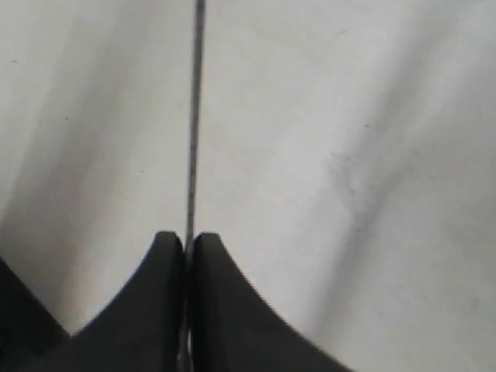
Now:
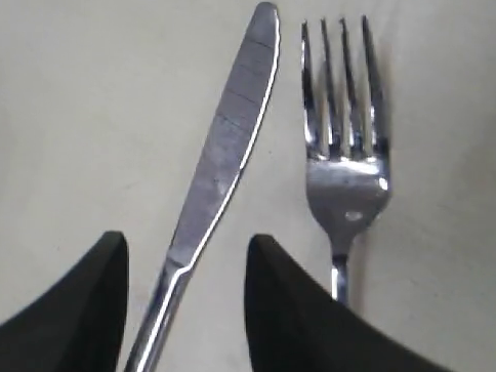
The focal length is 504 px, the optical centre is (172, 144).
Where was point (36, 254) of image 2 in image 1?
[215, 112]
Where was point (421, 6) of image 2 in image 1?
out of view
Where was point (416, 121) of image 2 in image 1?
out of view
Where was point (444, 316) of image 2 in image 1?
out of view
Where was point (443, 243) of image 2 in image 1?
out of view
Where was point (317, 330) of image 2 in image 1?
on the gripper
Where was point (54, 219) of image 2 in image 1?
[242, 74]
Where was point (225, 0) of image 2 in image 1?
out of view
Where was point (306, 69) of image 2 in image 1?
out of view
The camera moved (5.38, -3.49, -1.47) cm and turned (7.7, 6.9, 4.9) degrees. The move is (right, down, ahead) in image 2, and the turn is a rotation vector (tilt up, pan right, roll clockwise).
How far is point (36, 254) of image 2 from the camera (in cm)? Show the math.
Same point in image 1: (215, 112)
Lens distortion: small
Without the rotation = (215, 112) rotated by (-7.7, -6.9, -4.9) degrees = (154, 179)
Disparity in x = 154 - 36 = 118 px
Pixels from centre = 154 - 172 = -18 px
Depth = (focal length · move right - pixels from centre · move ahead) / disparity = (504 · 5.38 - (-18) · (-1.47)) / 118 = (2711.52 - 26.46) / 118 = 2685.06 / 118 = 22.8 cm
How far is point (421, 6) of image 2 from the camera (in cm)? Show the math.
Same point in image 1: out of view, so can't triangulate
Depth ≈ 14.6 cm
